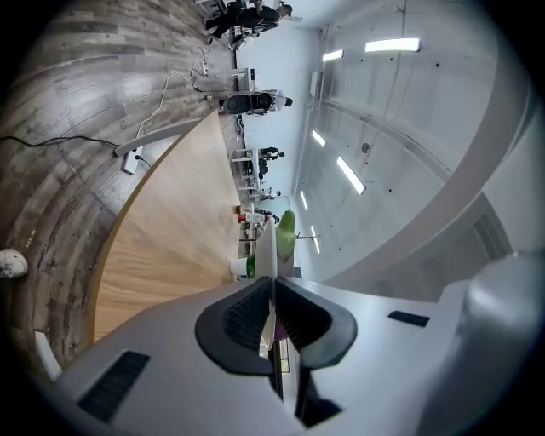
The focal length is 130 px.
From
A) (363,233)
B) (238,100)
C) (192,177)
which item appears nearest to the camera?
(192,177)

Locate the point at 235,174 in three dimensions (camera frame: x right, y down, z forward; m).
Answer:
(-1.165, -1.352, 3.920)

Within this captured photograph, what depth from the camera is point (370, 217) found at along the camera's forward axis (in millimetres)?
2709

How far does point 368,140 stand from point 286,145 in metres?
3.482

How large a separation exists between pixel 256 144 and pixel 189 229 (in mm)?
5723

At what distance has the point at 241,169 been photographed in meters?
4.814

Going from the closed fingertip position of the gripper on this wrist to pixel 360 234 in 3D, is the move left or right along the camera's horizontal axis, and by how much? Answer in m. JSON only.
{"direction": "right", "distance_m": 2.437}

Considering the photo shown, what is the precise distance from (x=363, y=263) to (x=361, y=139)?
3.111m

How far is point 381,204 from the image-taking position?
7.658 ft

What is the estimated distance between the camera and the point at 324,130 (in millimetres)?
4321

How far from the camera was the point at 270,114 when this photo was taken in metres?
4.187

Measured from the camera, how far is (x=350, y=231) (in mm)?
3571

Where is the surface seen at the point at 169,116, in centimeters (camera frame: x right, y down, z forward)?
(-102.7, -100.2, 87.7)

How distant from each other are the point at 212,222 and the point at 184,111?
165.4 cm

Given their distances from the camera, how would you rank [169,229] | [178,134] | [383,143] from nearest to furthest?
[169,229]
[178,134]
[383,143]

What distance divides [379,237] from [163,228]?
3.549m

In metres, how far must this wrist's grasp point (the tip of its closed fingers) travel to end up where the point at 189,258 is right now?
0.303

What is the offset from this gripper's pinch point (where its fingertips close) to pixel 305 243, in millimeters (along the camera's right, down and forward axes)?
(1580, 1226, 5820)

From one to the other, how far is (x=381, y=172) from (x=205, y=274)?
11.150 ft

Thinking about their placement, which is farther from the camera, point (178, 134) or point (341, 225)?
point (341, 225)

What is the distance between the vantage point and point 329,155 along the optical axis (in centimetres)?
434.7

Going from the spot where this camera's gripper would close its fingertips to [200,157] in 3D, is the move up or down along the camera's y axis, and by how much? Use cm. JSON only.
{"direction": "up", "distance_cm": 24.9}

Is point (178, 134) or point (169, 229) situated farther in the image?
point (178, 134)

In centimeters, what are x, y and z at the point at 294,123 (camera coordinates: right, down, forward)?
(89.8, -376.1, 447.2)

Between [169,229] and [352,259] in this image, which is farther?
[352,259]

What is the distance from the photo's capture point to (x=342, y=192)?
3.826 m

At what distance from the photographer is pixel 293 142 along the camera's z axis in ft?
16.721
